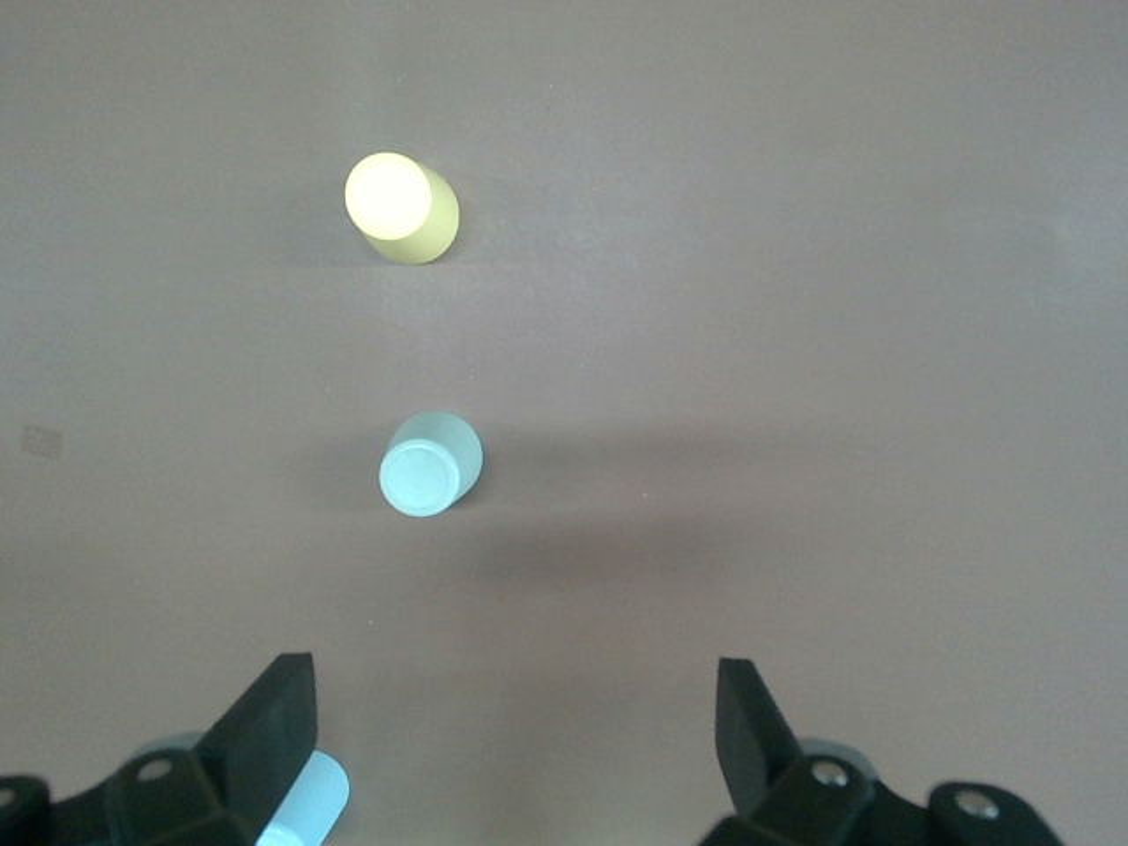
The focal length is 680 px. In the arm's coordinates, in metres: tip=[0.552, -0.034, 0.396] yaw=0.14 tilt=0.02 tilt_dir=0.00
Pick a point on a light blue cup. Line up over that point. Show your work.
Light blue cup: pixel (432, 459)
Going straight down, the gripper lands at: (541, 441)
Gap right in the image: about -0.075 m
Gap up in the image: about 0.000 m
Image right, in the arm's axes = (cos(yaw), sin(yaw)) = (cos(0.14), sin(0.14)) = (0.990, 0.140)
Image up, in the arm's axes = (-sin(yaw), cos(yaw)) = (-0.140, 0.990)
Move = gap right * image right + gap up * image up = -0.075 * (0.990, 0.140) + 0.000 * (-0.140, 0.990) = (-0.074, -0.011) m
Goal = tip + move = (0.552, -0.034) + (-0.074, -0.011) = (0.478, -0.045) m
Length of the move = sqrt((-0.074)^2 + (-0.011)^2) = 0.075 m
Lined up to begin with (within 0.02 m)? 0.075 >= 0.02, so no
